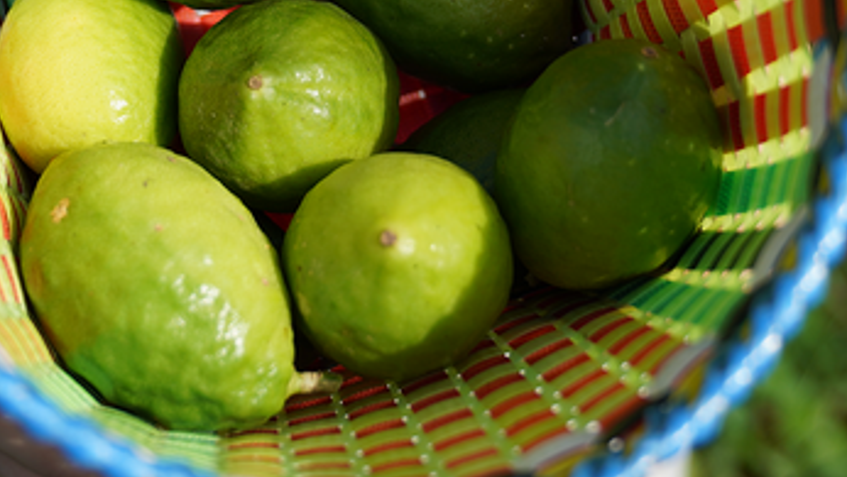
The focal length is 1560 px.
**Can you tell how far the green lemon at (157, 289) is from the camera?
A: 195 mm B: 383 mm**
B

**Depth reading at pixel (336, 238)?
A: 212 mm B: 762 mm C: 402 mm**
C

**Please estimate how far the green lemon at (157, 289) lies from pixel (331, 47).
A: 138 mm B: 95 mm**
B

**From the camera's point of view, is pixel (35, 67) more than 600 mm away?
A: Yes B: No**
B

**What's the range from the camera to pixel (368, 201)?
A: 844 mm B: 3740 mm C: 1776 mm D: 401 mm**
D

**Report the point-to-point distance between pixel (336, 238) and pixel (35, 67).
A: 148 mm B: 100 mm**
B

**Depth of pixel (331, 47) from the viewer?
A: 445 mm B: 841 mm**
A

